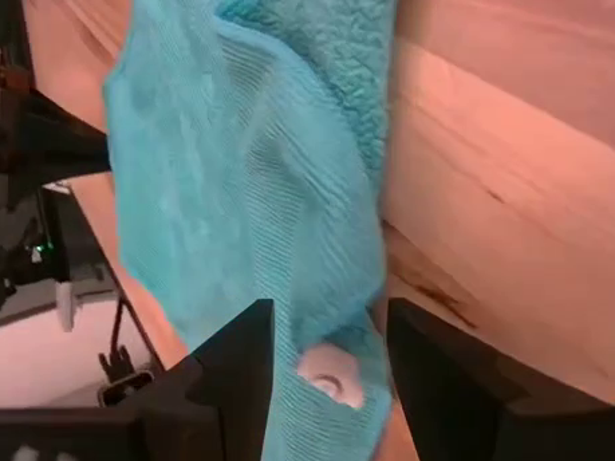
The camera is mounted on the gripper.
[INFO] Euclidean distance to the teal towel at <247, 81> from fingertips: 3 in
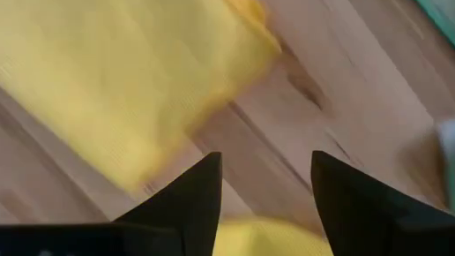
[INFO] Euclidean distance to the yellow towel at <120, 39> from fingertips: 5 in
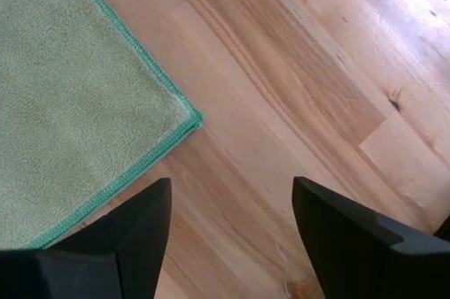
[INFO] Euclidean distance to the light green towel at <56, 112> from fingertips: 6 in
